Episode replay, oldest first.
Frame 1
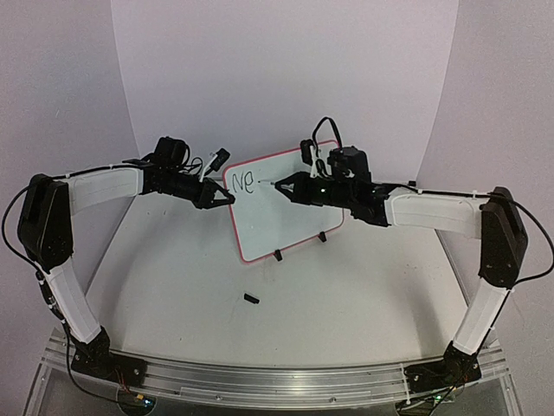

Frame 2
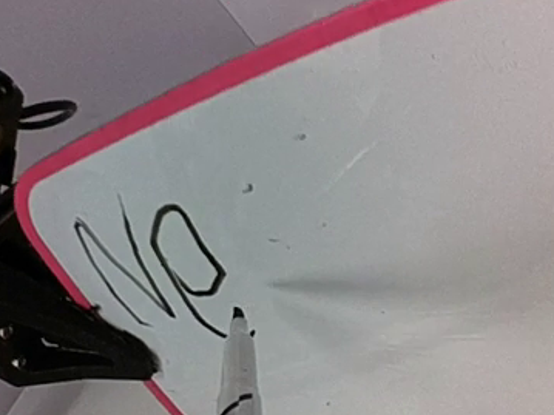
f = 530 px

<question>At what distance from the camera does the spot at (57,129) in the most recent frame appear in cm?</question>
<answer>61.9 centimetres</answer>
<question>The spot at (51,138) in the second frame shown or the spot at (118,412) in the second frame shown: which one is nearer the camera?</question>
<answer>the spot at (118,412) in the second frame shown</answer>
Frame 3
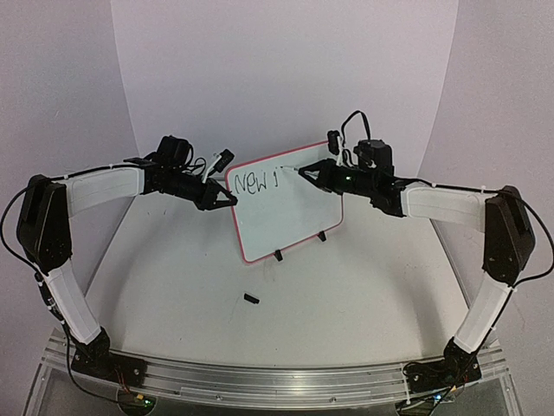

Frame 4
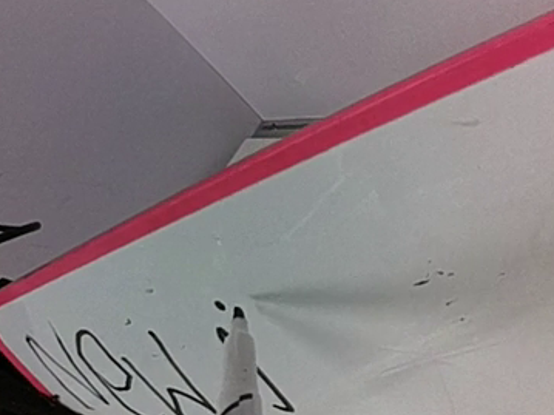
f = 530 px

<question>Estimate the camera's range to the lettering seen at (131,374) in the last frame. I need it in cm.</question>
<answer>19.8 centimetres</answer>
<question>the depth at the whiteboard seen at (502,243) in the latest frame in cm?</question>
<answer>12.4 centimetres</answer>
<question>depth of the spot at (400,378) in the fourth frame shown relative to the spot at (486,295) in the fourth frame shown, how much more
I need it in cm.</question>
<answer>2.5 centimetres</answer>
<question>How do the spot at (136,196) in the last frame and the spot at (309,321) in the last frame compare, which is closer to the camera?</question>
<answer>the spot at (309,321) in the last frame</answer>
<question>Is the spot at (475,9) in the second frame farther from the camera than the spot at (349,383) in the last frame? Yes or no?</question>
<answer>no</answer>
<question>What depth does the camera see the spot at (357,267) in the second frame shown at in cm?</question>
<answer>13.5 centimetres</answer>
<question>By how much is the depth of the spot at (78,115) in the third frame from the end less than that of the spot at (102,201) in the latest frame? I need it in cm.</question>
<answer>9.6 centimetres</answer>
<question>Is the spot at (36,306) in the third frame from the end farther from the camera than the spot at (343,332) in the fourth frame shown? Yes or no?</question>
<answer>yes</answer>
